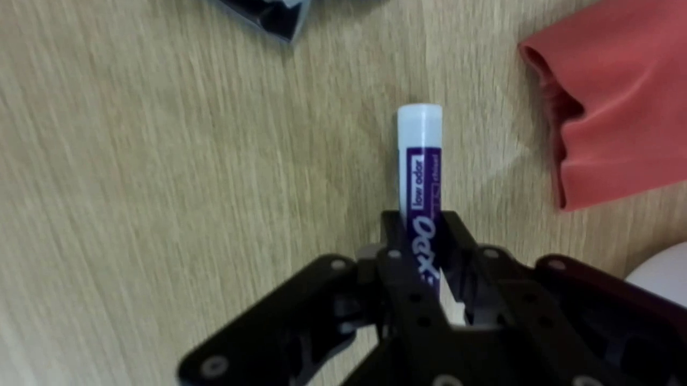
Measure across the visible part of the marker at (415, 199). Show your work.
Physical size ≈ 1.7 cm
Endpoints: (399, 199), (440, 199)
Size in pixels = 440 − 399 = 41 px
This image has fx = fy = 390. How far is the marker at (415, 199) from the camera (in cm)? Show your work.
Distance from the camera = focal length × physical size / size in pixels = 390 × 1.7 / 41 = 16.2 cm
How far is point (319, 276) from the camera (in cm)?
11.3
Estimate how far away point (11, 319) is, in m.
0.17
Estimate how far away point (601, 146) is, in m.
0.18
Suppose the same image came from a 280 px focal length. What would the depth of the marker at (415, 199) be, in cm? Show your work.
Distance from the camera = focal length × physical size / size in pixels = 280 × 1.7 / 41 = 11.6 cm
